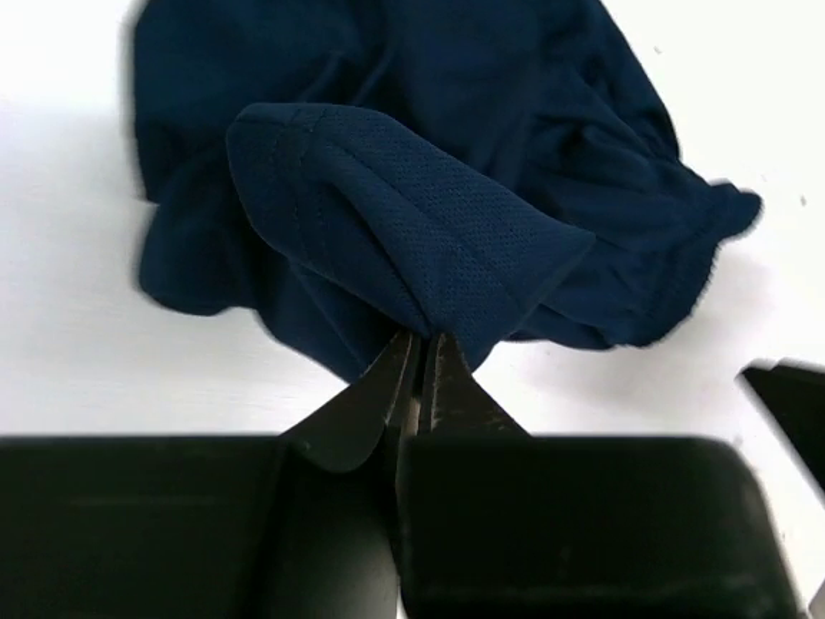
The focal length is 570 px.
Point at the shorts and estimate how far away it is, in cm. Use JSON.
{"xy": [431, 119], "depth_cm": 30.7}
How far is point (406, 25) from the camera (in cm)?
29.5
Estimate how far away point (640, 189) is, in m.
0.33
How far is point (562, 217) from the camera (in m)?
0.34
